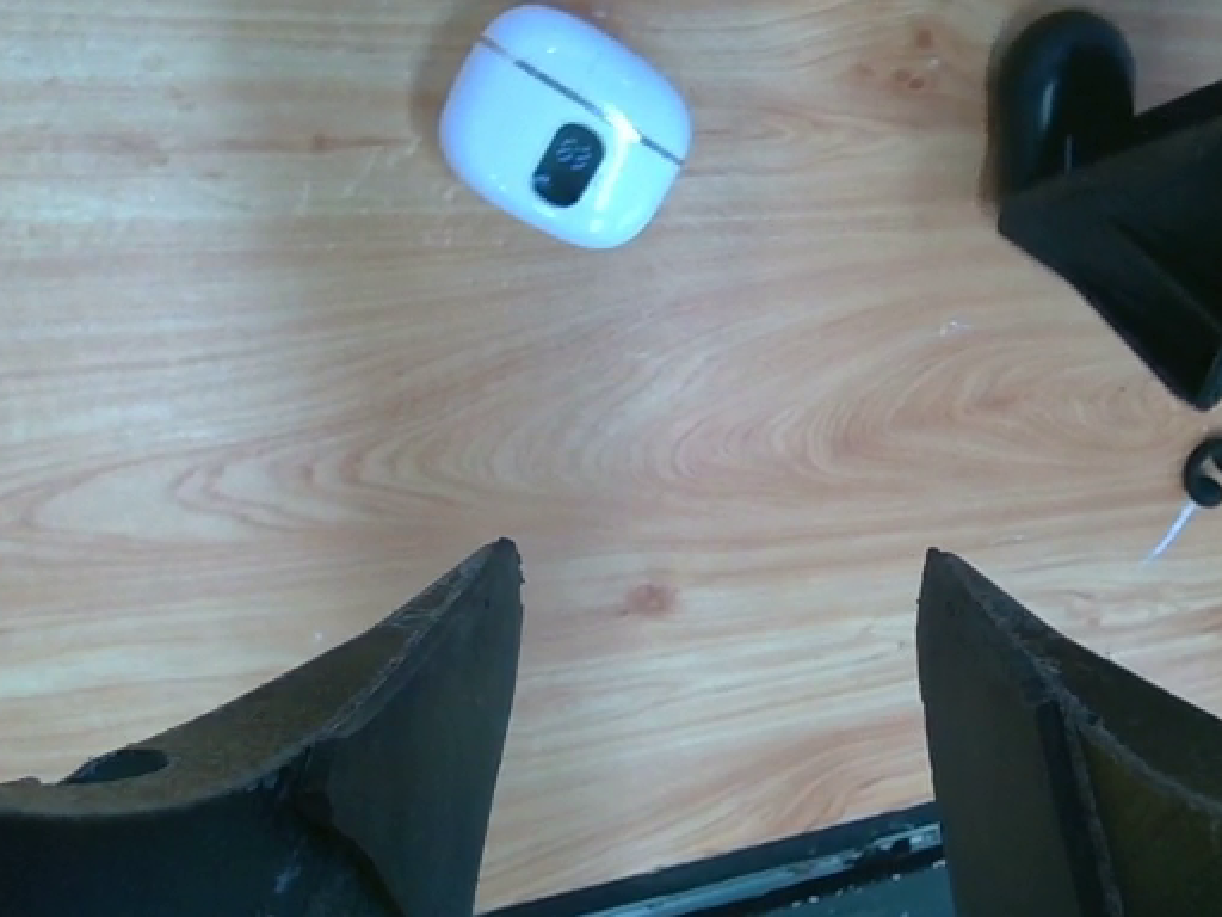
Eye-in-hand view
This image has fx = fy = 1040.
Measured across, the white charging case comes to 52 mm.
